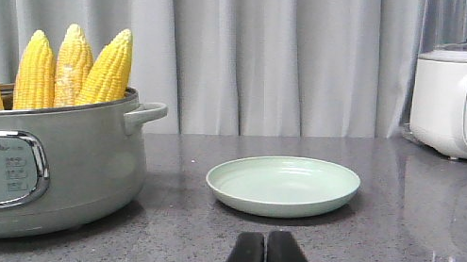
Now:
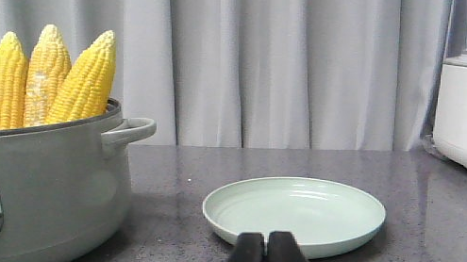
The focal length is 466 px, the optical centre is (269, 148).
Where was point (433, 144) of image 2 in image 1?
[410, 131]
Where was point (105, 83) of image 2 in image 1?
[124, 73]
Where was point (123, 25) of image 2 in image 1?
[131, 24]
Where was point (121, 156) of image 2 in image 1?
[139, 135]
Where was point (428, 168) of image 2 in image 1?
[405, 152]
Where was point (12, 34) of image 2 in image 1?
[41, 32]
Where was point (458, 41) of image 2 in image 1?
[430, 39]
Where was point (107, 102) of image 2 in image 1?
[125, 90]
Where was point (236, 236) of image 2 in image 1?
[235, 198]
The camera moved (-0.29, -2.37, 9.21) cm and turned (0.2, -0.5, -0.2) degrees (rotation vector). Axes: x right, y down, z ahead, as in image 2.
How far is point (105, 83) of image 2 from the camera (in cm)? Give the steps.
Match in image 1: (124, 73)
Lens distortion: small
Without the rotation = (124, 73) rotated by (-0.2, 0.5, 0.2) degrees = (129, 74)
Disparity in x = 129 - 105 = 24 px
Pixels from centre = 129 - 269 = -140 px
Depth = (focal length × move right - pixels from centre × move ahead) / disparity = (466 × (-0.29) - (-140) × 9.21) / 24 = (-135.14 - (-1289.4)) / 24 = 1154.26 / 24 = 48.1 cm
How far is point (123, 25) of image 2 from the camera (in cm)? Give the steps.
Match in image 1: (131, 24)
Lens distortion: small
Without the rotation = (131, 24) rotated by (-0.2, 0.5, 0.2) degrees = (136, 26)
Disparity in x = 136 - 123 = 13 px
Pixels from centre = 136 - 269 = -133 px
Depth = (focal length × move right - pixels from centre × move ahead) / disparity = (466 × (-0.29) - (-133) × 9.21) / 13 = (-135.14 - (-1224.93)) / 13 = 1089.79 / 13 = 83.8 cm
